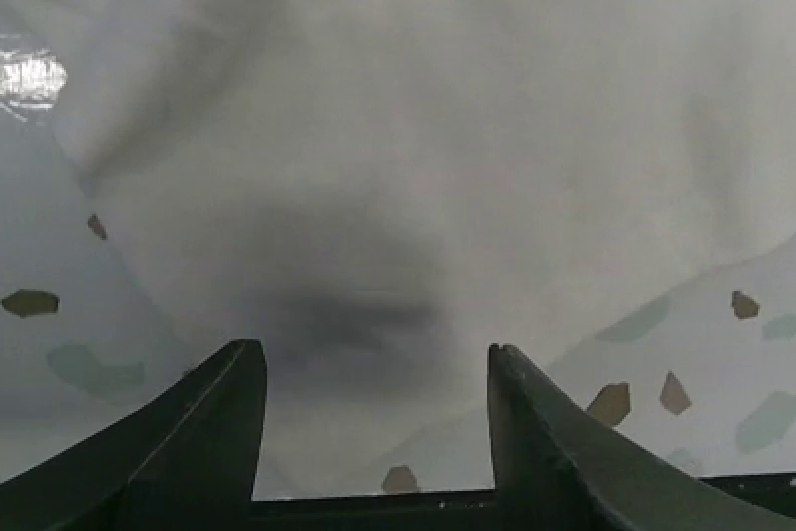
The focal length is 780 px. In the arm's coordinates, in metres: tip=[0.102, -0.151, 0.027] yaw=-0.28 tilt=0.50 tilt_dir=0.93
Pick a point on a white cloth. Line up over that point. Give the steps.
White cloth: at (471, 46)
Where the gripper would land: (357, 311)
Error right in the picture ≈ 0.022 m
Error up in the picture ≈ 0.056 m
Picture right, in the arm's axes = (cos(yaw), sin(yaw)) = (cos(-0.28), sin(-0.28)) = (0.961, -0.276)
Picture up, in the arm's axes = (-sin(yaw), cos(yaw)) = (0.276, 0.961)
Move = error right × picture right + error up × picture up = 0.022 × (0.961, -0.276) + 0.056 × (0.276, 0.961) = (0.037, 0.048) m
New position = tip + move = (0.102, -0.151) + (0.037, 0.048) = (0.139, -0.103) m
Distance to move = √(0.037² + 0.048²) = 0.061 m
Lined up to begin with (within 0.02 m)? 0.061 ≥ 0.02, so no
